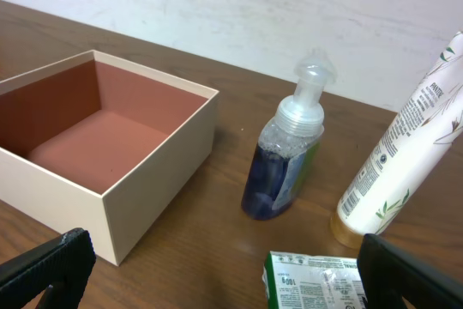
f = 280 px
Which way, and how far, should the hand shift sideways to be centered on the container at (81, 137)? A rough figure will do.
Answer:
left: 185 millimeters
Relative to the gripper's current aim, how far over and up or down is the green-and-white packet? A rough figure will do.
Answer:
right: 74 millimeters, down: 119 millimeters
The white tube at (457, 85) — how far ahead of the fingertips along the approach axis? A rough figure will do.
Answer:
124 millimeters
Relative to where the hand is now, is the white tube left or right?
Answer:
right
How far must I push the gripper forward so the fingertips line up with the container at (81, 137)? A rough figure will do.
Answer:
267 millimeters
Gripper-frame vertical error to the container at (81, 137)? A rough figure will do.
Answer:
down: 62 millimeters
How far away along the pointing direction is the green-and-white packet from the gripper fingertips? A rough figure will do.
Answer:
90 millimeters
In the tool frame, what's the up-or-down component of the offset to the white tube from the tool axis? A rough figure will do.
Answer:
up: 35 millimeters
